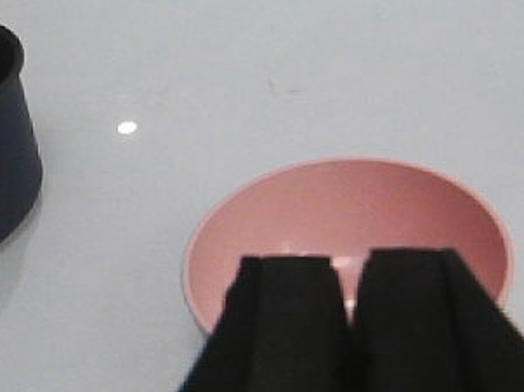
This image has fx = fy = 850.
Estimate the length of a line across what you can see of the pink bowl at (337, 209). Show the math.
True size ≈ 13.3 cm
Edges: (186, 253), (500, 223)
Size in the image = √((500 − 186)² + (253 − 223)²) = 315 px
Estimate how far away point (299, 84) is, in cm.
59.5
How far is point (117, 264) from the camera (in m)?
0.435
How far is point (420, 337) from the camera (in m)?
0.091
